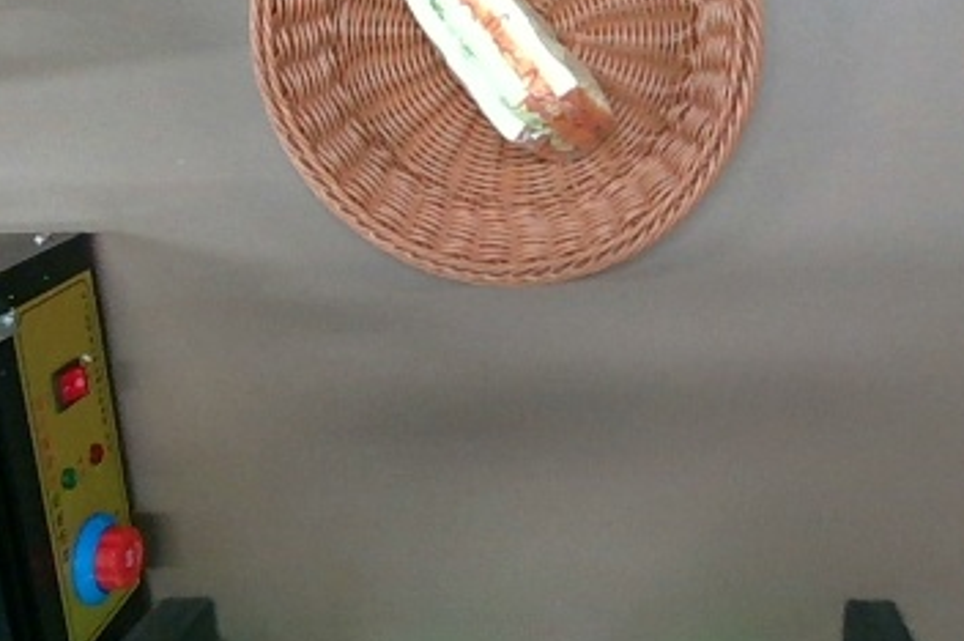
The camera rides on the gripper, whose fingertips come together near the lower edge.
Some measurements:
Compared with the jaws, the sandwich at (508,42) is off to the left.
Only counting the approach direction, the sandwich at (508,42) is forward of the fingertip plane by 16.6 in.
